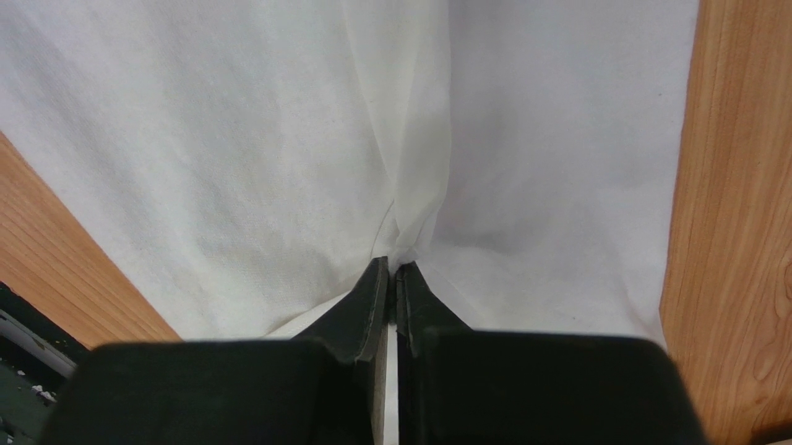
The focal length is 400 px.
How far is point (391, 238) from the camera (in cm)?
17.3
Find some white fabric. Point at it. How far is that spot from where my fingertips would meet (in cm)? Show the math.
Where the fingertips would meet: pixel (389, 267), depth ≈ 14.9 cm
White fabric: pixel (245, 131), depth ≈ 14.1 cm
Forward = object depth − fingertip depth = 14.1 − 14.9 = -0.8 cm
Right of the fingertips ≈ -5.1 cm
Down from the fingertips ≈ -4.9 cm
Total distance = √(forward² + right² + down²) = √((-0.8)² + (-5.1)² + (-4.9)²) = 7.1 cm
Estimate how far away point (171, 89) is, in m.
0.131
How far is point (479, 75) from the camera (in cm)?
13.7
